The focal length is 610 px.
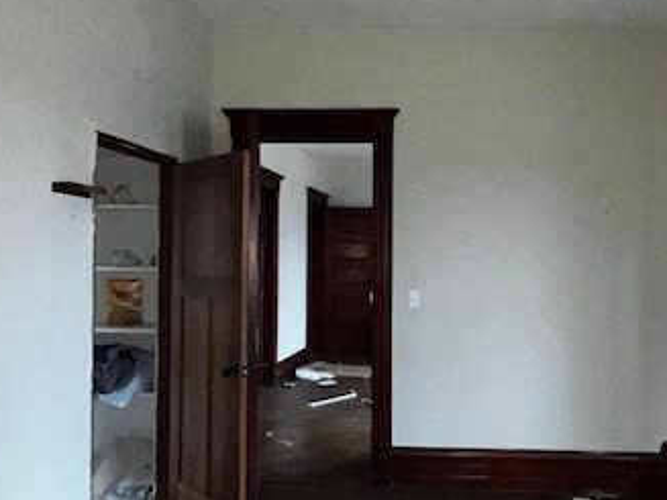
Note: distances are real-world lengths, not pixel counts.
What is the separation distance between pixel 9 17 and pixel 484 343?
271cm

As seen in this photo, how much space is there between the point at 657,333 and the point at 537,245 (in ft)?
2.92

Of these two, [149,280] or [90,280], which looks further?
[149,280]

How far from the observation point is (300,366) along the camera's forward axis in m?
7.69

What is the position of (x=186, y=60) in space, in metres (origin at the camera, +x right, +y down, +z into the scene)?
(-0.78, -1.06, 3.68)

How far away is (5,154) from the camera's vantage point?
7.67ft

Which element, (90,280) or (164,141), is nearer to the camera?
(90,280)

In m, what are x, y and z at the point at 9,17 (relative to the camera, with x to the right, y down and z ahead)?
(-1.06, -0.79, 2.35)

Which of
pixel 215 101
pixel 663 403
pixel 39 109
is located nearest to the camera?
pixel 39 109

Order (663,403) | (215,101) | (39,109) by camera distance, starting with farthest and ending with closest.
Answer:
1. (215,101)
2. (663,403)
3. (39,109)

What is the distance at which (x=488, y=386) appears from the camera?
360 cm

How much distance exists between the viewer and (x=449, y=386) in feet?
12.0

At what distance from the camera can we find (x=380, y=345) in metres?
3.71

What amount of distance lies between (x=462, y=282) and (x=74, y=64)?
2229 millimetres

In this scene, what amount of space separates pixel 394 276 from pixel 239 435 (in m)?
1.31

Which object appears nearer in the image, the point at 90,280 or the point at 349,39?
the point at 90,280

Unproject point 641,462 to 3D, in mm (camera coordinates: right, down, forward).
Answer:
(1809, 1256, 3336)

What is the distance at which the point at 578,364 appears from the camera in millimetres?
3467

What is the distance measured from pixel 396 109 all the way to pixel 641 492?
271 centimetres

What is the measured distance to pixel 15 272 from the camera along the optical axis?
2399 millimetres

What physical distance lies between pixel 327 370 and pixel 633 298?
459 centimetres

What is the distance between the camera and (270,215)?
22.0ft

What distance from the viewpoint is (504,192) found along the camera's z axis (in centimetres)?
359
